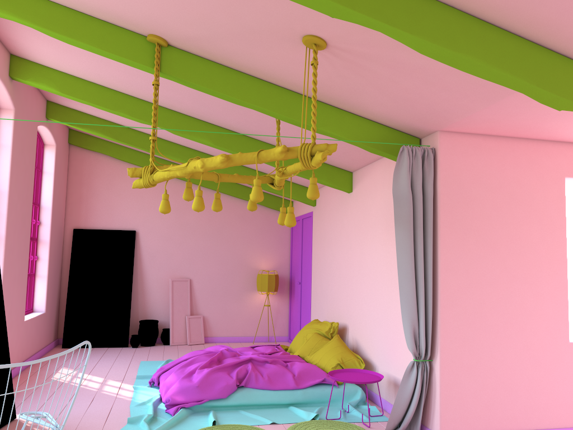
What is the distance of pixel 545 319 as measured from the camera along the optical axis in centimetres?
484

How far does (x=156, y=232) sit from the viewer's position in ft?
32.6

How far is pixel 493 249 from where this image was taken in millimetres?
4775

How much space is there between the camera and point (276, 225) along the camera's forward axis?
1049cm

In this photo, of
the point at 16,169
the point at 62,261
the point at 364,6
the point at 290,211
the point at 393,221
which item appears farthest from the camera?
the point at 62,261

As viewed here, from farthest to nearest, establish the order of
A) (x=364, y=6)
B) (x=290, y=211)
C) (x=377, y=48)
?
(x=290, y=211), (x=377, y=48), (x=364, y=6)

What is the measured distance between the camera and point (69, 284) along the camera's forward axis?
30.4ft

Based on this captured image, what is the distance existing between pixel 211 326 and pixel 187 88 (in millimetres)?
5767

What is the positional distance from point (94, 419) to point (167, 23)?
3.91m

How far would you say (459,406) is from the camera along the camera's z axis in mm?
4572

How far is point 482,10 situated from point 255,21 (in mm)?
1634

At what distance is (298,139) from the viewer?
6.24 meters

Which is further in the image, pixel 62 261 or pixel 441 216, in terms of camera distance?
pixel 62 261

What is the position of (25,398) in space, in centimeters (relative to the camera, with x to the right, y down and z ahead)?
(-302, 206, 574)

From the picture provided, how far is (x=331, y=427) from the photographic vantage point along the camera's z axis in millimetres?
4905

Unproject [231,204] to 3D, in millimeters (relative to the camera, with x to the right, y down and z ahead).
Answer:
(-1134, -346, 10315)

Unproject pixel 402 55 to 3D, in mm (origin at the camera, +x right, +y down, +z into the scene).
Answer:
(842, -1202, 3616)

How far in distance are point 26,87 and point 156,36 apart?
3384 mm

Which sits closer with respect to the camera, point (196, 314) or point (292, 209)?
point (292, 209)

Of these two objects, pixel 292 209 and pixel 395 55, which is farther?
pixel 292 209

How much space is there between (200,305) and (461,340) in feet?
20.9

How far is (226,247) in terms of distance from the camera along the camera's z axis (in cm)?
1022

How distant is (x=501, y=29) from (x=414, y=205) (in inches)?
79.3
